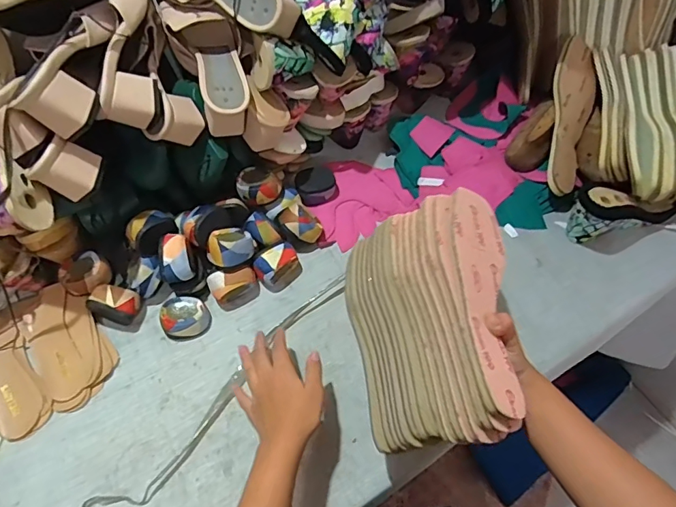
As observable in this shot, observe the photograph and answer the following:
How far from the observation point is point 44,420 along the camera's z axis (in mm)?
550

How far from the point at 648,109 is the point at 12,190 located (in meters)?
0.816

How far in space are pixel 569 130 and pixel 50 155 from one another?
0.691 meters

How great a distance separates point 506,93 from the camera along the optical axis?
0.794m

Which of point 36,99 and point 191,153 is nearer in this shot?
point 36,99

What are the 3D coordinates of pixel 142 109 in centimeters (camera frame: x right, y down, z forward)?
(-22.1, -16.3, 51.5)

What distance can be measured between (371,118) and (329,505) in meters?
0.565

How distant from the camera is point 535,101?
798mm

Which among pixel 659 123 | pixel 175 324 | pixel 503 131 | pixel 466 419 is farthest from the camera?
pixel 503 131

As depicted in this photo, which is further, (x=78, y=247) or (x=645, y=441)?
(x=645, y=441)

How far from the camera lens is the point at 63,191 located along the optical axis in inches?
19.99

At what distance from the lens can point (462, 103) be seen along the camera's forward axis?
2.708 ft

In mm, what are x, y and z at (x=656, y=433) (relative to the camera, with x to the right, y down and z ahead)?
(869, 492, 1276)

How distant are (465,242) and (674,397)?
1066mm

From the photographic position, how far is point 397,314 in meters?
0.461

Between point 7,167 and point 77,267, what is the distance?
0.561 feet

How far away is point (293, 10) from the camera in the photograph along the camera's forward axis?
567mm

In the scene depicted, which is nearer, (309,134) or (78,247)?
(78,247)

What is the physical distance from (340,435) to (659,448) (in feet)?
3.851

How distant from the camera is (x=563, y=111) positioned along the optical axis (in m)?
0.694

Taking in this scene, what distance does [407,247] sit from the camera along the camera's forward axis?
46.5 cm

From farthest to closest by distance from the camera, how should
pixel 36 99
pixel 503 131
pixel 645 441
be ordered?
pixel 645 441 > pixel 503 131 > pixel 36 99

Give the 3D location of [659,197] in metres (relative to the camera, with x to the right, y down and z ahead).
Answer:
(0.451, -0.078, 0.655)
